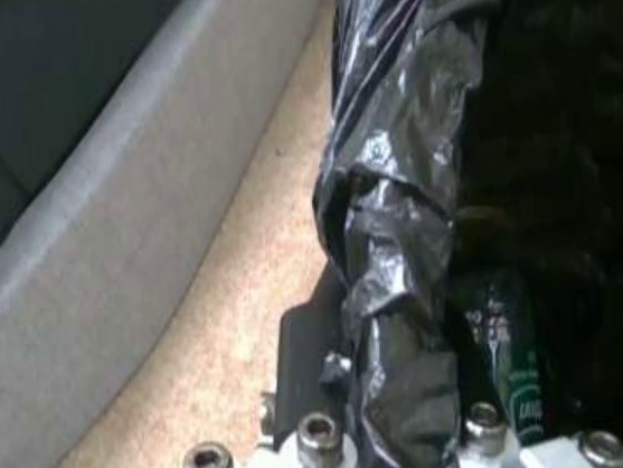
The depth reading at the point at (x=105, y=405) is fifty-eight centimetres.
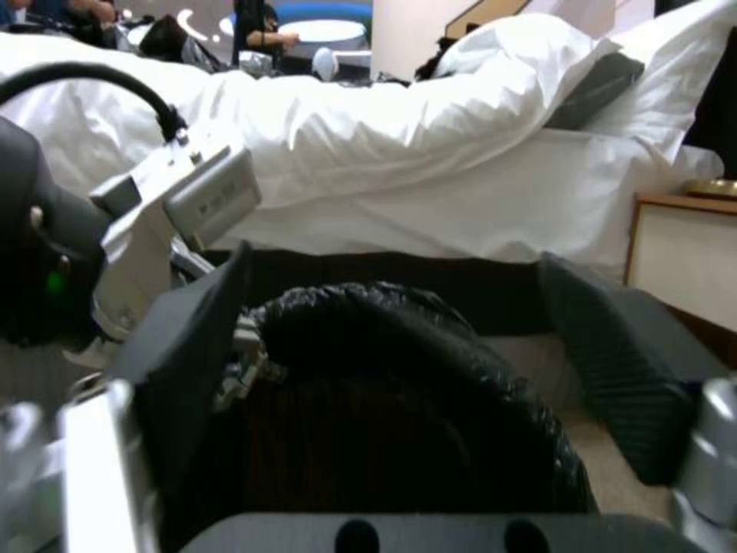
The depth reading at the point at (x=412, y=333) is twenty-one centimetres.
